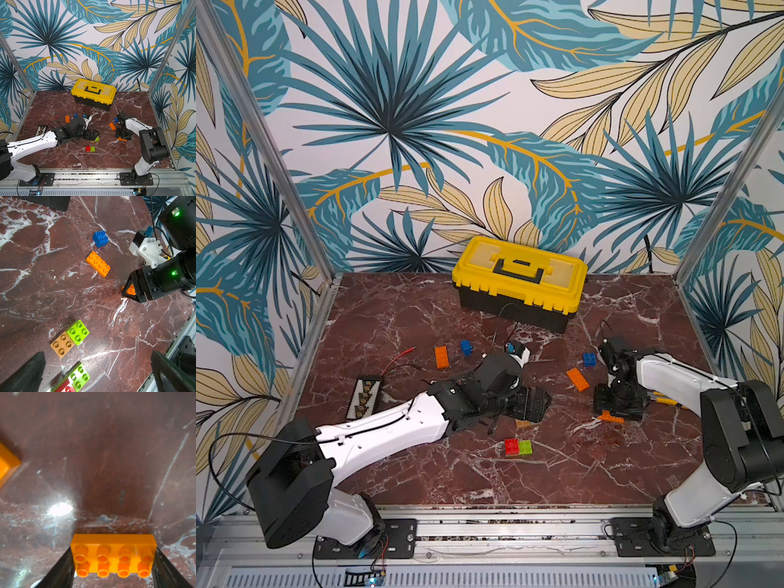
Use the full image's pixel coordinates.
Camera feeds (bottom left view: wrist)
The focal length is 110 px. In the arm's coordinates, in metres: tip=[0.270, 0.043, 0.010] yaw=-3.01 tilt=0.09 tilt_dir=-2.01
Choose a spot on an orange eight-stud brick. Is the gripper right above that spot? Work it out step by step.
Orange eight-stud brick: pixel (113, 559)
Going straight down, the gripper lands at: (113, 550)
Gap right in the image: about 0.001 m
Gap up in the image: about 0.004 m
Image right, in the arm's axes = (cos(yaw), sin(yaw)) = (cos(-3.01), sin(-3.01)) = (-0.991, -0.131)
Image up, in the arm's axes = (-sin(yaw), cos(yaw)) = (0.131, -0.991)
Move = gap right * image right + gap up * image up = 0.001 * (-0.991, -0.131) + 0.004 * (0.131, -0.991) = (0.000, -0.004) m
New position = tip + move = (0.270, 0.043) + (0.000, -0.004) = (0.270, 0.039) m
Length of the move = sqrt(0.000^2 + (-0.004)^2) = 0.004 m
Lined up (within 0.02 m)? 0.004 < 0.02, so yes
